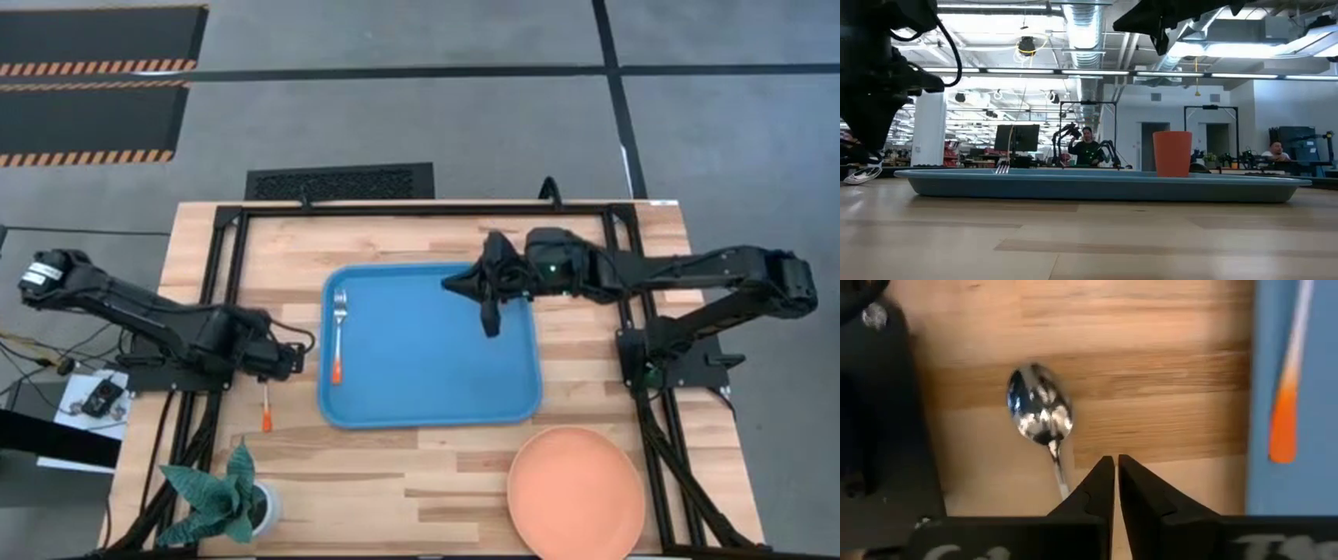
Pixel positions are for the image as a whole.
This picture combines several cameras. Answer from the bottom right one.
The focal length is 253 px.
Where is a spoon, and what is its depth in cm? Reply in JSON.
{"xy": [1040, 414], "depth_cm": 12.4}
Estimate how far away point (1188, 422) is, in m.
0.159
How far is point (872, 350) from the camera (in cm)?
11.1
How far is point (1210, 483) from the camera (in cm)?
17.1
